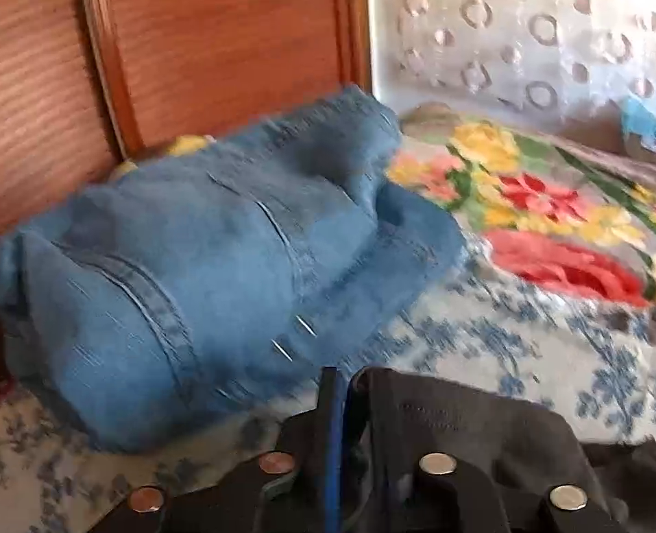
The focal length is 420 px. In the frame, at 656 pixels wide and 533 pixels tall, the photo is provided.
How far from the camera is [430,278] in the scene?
0.946ft

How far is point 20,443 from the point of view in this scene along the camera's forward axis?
0.218 meters

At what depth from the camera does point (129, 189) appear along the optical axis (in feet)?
0.587

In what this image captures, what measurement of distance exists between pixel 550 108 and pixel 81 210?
1873 millimetres

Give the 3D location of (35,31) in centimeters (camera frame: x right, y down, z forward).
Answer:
(-48.1, -38.0, 49.2)

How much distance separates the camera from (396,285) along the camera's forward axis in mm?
260

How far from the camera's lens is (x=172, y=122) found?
0.747m

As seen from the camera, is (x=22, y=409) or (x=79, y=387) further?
(x=22, y=409)

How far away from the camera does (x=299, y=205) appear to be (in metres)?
0.200

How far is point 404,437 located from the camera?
0.086m

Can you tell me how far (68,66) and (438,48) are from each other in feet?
5.382

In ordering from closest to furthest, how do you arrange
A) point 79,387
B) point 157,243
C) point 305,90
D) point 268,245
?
point 79,387
point 157,243
point 268,245
point 305,90

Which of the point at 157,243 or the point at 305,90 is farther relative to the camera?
the point at 305,90

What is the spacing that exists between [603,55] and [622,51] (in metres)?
0.085

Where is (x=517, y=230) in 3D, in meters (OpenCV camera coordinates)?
(0.357, -0.070, 0.748)

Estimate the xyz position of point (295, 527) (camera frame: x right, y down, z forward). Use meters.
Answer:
(-0.006, 0.046, 0.064)

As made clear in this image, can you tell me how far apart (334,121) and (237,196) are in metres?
0.108

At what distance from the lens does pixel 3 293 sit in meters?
0.167

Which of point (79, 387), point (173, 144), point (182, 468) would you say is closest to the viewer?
point (79, 387)

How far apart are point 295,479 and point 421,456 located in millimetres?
26

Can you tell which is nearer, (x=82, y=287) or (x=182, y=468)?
(x=82, y=287)

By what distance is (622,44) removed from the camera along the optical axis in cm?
121.8

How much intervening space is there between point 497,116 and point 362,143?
5.858 ft
